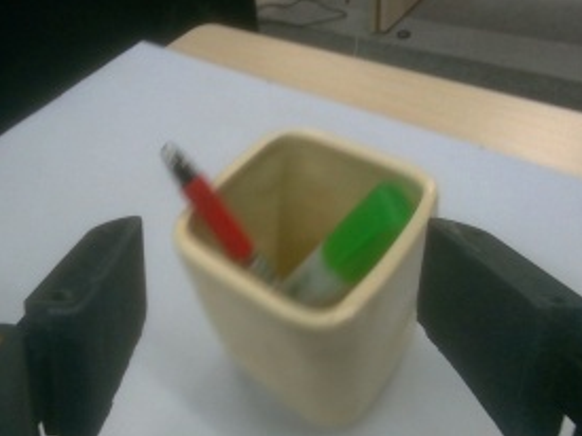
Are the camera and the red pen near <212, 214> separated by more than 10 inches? no
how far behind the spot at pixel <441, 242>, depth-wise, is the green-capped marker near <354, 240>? Relative to the camera, the green-capped marker near <354, 240> is deeper than the spot at pixel <441, 242> by 3.7 inches.
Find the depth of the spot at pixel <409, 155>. Seen from the camera, the spot at pixel <409, 155> lies at a depth of 14.0 inches.
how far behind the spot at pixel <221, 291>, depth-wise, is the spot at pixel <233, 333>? In this image, the spot at pixel <233, 333> is behind the spot at pixel <221, 291> by roughly 1.1 inches.
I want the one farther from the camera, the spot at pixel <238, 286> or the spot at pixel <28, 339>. Of the spot at pixel <238, 286> and the spot at pixel <28, 339>, the one with the larger depth is the spot at pixel <238, 286>.
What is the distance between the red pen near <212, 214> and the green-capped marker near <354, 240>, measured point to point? The distance from the red pen near <212, 214> to the green-capped marker near <354, 240> is 2.3 inches.
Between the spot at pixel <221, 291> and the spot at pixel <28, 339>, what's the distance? A straight line from the spot at pixel <221, 291> to the spot at pixel <28, 339> would be 4.5 inches long.
